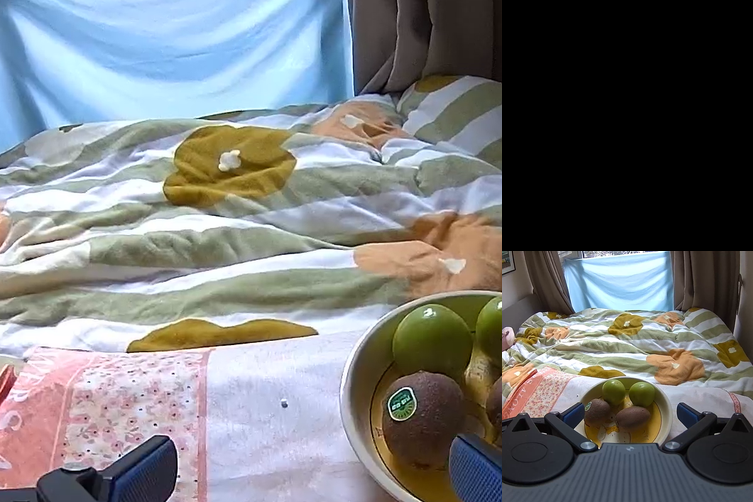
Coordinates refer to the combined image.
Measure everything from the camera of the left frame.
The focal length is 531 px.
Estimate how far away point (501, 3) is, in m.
1.141
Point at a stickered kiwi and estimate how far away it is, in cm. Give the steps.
Location: (425, 415)
Endpoints: (417, 466), (430, 372)
Span in the image = √((430 − 417)² + (466 − 372)²) = 95 px
Actual span ≈ 5.7 cm
Distance from the camera = focal length × actual span ÷ span in the image = 531 × 5.7 ÷ 95 = 31.9 cm
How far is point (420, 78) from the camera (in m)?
1.207
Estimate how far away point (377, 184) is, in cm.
86.7
